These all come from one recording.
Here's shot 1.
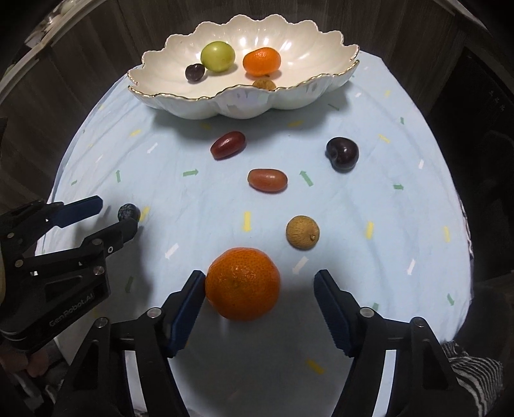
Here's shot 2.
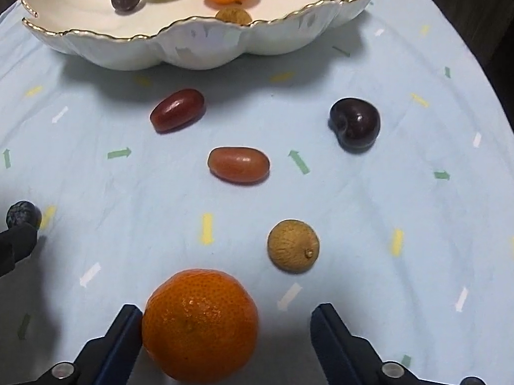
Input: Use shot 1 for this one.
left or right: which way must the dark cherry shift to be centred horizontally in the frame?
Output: left
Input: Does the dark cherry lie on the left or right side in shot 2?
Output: right
